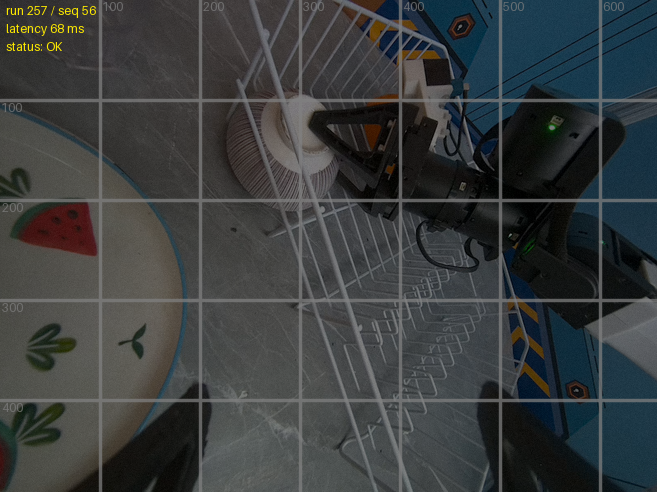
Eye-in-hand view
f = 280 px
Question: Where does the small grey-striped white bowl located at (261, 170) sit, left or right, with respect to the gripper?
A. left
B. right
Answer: A

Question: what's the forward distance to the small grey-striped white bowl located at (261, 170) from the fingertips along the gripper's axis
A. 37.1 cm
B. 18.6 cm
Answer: B

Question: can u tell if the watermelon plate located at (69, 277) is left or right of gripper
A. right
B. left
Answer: B

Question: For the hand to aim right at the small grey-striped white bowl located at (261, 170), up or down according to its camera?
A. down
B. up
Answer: B

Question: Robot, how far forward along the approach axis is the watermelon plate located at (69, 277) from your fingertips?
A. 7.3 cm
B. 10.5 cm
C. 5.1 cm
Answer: A

